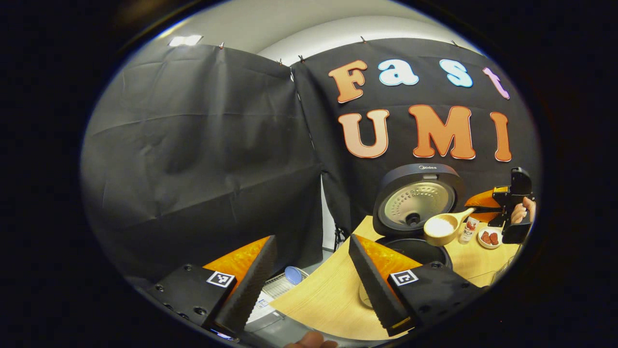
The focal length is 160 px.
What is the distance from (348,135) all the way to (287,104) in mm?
472

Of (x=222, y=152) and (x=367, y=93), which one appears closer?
(x=222, y=152)

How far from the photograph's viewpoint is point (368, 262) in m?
0.091

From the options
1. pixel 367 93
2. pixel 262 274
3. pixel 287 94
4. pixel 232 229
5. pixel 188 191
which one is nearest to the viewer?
pixel 262 274

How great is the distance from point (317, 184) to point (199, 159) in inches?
31.92

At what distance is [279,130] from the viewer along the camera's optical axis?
0.842 meters

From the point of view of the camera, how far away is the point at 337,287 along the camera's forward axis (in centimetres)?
37.9

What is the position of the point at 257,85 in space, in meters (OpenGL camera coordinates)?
(-0.303, 0.601, -0.732)

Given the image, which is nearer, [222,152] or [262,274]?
[262,274]

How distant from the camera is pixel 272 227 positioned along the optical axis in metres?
0.760

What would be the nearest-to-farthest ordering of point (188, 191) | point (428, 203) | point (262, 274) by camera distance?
point (262, 274), point (428, 203), point (188, 191)

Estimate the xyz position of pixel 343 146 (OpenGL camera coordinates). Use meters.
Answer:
(0.228, 0.218, -0.995)

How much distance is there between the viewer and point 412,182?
262 millimetres

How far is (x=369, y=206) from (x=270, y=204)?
662 mm

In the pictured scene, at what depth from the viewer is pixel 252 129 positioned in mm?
687

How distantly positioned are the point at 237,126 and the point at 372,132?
0.719 metres

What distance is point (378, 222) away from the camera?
14.52 inches

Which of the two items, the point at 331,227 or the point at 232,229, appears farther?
the point at 331,227

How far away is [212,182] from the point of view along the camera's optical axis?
501 millimetres

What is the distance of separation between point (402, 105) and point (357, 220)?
0.966 m

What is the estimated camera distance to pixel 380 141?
0.787 meters

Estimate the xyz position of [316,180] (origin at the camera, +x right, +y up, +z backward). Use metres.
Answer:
(0.050, -0.036, -1.074)

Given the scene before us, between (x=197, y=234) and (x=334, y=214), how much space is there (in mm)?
969
